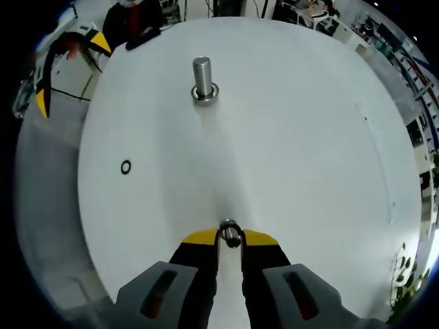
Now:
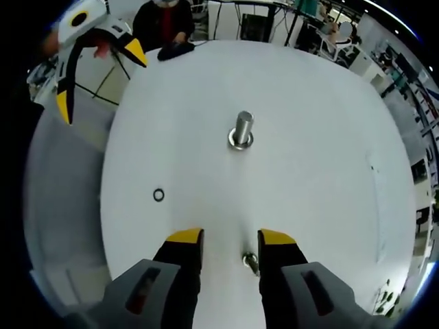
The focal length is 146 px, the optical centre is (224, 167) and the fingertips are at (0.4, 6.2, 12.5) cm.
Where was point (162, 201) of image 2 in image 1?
[129, 173]
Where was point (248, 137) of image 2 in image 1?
[213, 88]
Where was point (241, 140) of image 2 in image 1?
[204, 91]
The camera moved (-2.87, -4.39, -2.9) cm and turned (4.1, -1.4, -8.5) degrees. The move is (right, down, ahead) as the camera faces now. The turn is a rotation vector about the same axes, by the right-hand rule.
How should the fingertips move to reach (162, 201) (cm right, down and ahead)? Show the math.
In image 1: (129, 173)
Lens distortion: too large to triangulate
Estimated depth ≈ 18.5 cm
Right of the camera ≈ -8.6 cm
Down from the camera ≈ 4.6 cm
Offset = (right, down, depth) - fingertips = (-8.6, 4.6, 18.5) - (0.4, 6.2, 12.5) = (-9.0, -1.6, 6.0) cm
Is that point where the fingertips would close? no
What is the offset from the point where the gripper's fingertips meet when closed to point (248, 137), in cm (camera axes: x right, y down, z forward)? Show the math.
In image 1: (213, 88)
Lens distortion: too large to triangulate
Estimated depth ≈ 19.9 cm
Right of the camera ≈ 3.4 cm
Down from the camera ≈ -4.2 cm
Offset = (right, down, depth) - fingertips = (3.4, -4.2, 19.9) - (0.4, 6.2, 12.5) = (3.0, -10.4, 7.4) cm
Is that point where the fingertips would close? no
